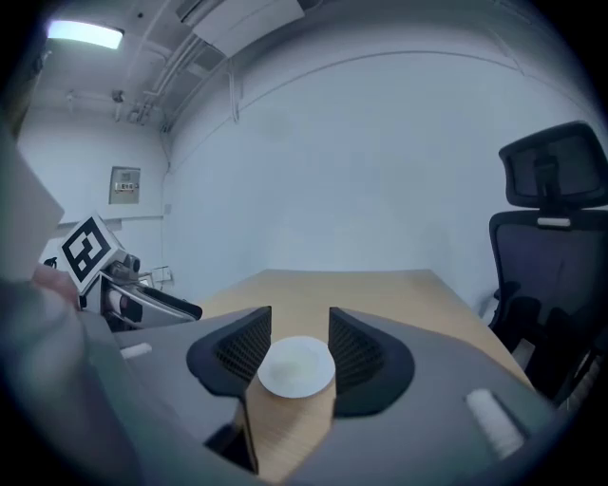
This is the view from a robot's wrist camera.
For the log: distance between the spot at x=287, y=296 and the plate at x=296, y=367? 31.9 cm
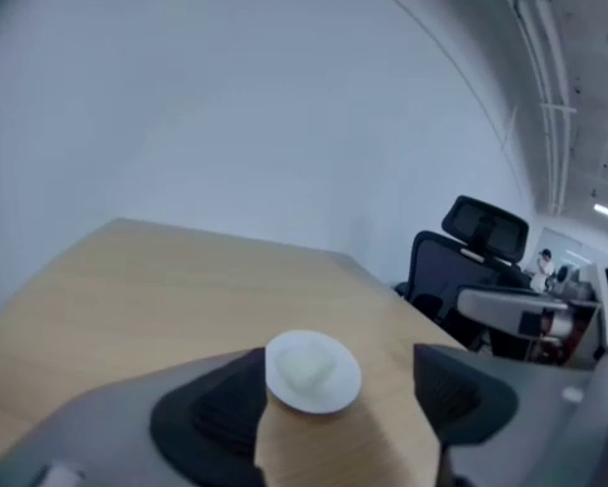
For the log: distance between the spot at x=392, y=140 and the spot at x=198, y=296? 94.9 cm
